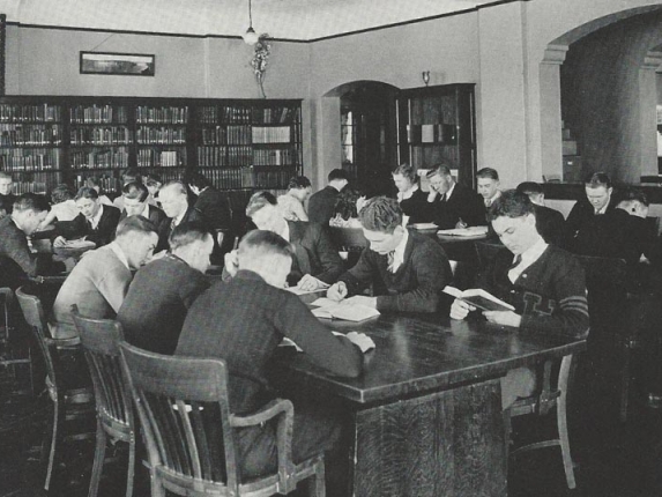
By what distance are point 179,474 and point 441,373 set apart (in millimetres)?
922

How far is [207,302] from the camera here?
9.04ft

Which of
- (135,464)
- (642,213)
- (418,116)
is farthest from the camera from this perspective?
(418,116)

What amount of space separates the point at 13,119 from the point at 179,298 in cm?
721

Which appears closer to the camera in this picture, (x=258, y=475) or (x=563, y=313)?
(x=258, y=475)

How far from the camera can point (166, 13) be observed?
10.8 m

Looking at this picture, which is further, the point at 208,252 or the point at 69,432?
the point at 69,432

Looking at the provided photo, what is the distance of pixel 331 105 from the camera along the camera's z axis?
464 inches

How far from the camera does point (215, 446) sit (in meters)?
2.56

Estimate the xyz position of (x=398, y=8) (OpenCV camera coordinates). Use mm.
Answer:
(867, -3102, 10502)

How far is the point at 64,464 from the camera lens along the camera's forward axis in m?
4.11

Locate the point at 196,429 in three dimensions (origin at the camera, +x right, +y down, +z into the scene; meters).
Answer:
(-0.42, 0.57, 2.55)

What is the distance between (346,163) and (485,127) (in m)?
3.08

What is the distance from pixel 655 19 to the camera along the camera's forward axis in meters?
10.9

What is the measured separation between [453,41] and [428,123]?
1021mm

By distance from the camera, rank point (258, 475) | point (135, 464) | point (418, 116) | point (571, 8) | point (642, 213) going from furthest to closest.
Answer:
1. point (418, 116)
2. point (571, 8)
3. point (642, 213)
4. point (135, 464)
5. point (258, 475)

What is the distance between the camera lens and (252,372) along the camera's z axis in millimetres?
2685

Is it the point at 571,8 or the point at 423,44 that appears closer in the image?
the point at 571,8

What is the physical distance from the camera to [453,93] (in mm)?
9472

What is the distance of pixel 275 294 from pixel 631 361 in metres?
3.06

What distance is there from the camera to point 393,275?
4157 mm

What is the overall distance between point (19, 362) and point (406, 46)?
6.86m

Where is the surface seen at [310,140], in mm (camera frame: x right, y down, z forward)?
(-303, -1572, 11812)
